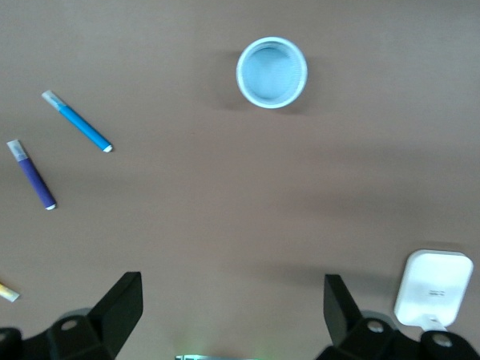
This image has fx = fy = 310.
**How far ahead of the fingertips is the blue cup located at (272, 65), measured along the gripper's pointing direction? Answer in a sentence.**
Looking down the gripper's axis, the fingertips are behind the blue cup located at (272, 65) by 348 mm.

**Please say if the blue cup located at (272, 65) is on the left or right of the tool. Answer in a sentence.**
To grasp the blue cup located at (272, 65), the jaws have to slide right.

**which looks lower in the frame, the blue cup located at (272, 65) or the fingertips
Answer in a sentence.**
In the frame, the fingertips appear lower than the blue cup located at (272, 65).

